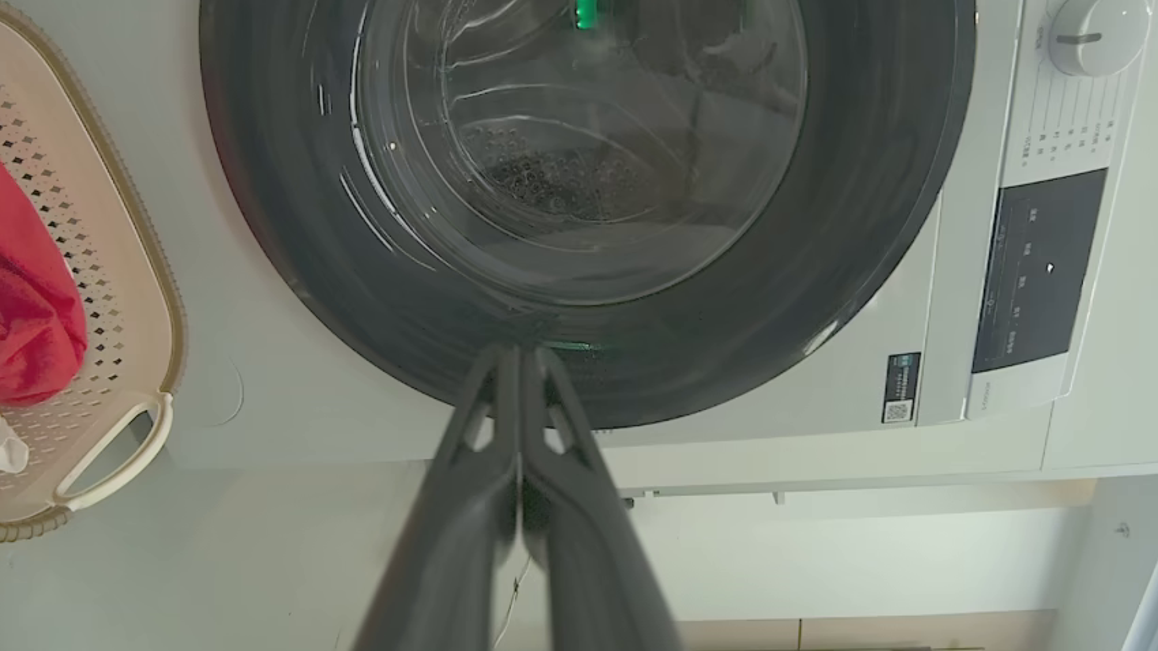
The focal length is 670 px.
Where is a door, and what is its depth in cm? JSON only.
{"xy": [590, 90], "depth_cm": 46.4}
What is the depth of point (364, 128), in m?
0.453
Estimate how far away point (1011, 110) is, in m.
0.387
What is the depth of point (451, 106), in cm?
48.0
